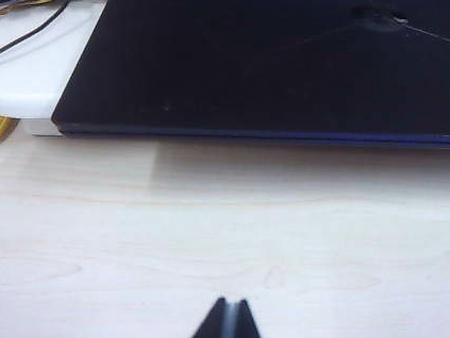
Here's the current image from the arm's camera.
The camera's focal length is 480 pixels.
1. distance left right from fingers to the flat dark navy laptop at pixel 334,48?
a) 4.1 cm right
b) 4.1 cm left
a
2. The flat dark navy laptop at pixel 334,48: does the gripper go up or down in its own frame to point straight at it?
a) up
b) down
b
